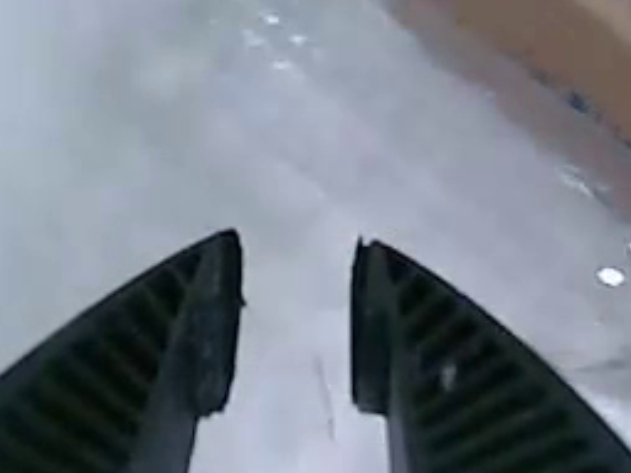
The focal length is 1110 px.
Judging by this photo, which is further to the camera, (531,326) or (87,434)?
(531,326)

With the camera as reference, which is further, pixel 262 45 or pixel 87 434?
pixel 262 45

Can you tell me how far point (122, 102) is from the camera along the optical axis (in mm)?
245

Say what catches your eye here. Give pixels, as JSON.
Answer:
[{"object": "clear bottle", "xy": [336, 62]}]

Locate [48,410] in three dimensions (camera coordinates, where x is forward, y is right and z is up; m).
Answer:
(0.106, -0.025, -0.016)

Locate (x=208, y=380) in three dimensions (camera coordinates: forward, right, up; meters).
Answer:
(0.131, -0.012, -0.017)

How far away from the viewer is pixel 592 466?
0.098 m

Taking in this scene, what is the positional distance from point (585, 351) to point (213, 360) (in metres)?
0.119

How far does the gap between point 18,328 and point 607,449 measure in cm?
15.3

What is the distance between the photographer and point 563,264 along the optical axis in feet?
0.771

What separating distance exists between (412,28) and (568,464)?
0.165 m

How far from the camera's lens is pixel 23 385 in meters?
0.108

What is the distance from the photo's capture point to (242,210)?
237mm

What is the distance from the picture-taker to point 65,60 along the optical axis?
0.248 meters

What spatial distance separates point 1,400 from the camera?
0.106 metres

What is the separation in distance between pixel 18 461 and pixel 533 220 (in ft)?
0.520

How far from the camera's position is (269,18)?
253 mm
